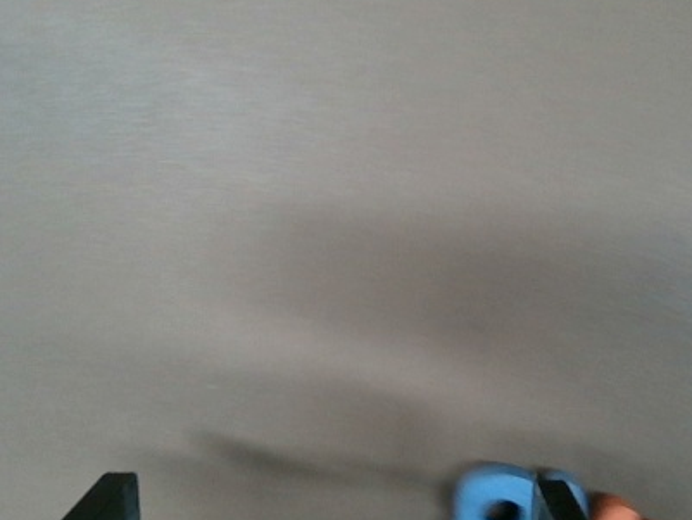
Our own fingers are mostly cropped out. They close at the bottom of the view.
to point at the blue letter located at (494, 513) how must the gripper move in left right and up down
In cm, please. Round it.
Just 4 centimeters to the right and 1 centimeter down.
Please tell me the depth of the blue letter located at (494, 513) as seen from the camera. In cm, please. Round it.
The blue letter located at (494, 513) sits about 18 centimeters away.
